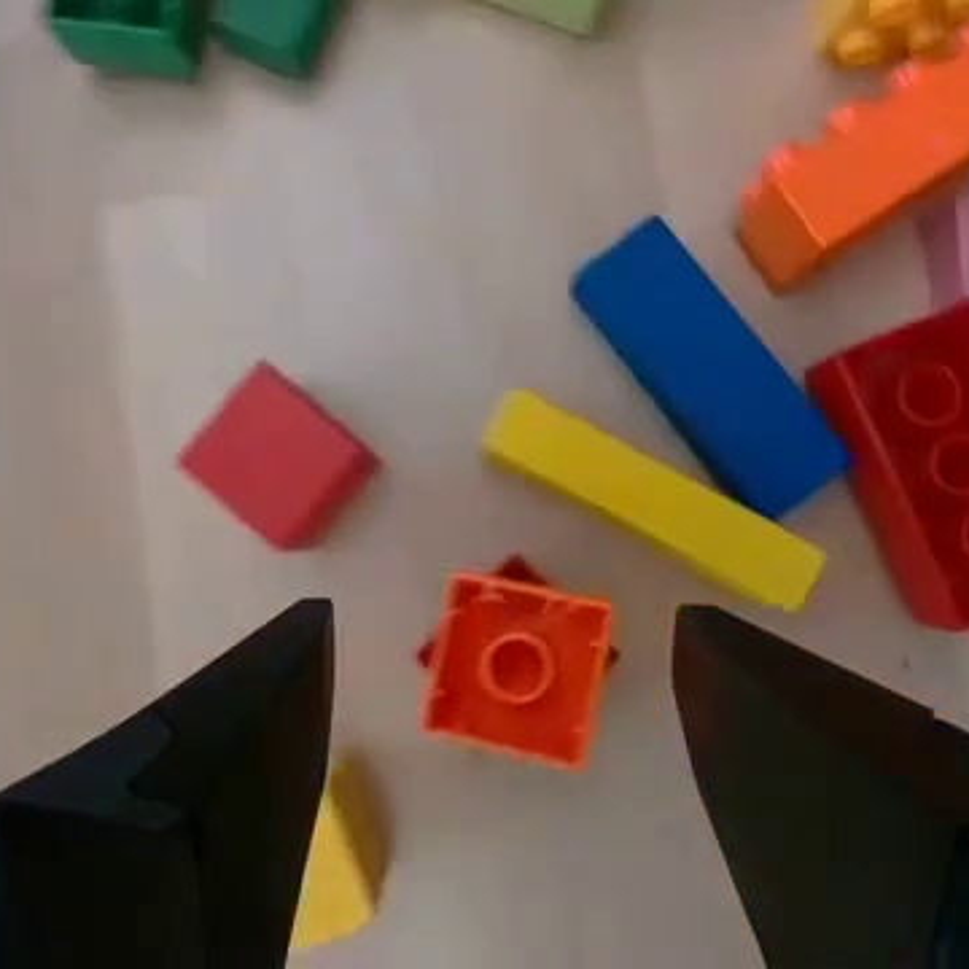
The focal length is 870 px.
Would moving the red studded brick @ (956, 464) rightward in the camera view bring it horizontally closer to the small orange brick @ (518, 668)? No
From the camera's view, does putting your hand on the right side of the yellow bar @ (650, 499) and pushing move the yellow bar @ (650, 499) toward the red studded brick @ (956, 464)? No
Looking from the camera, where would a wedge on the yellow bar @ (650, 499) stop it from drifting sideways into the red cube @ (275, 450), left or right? Left
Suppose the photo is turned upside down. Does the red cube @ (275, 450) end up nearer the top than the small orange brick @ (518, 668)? No
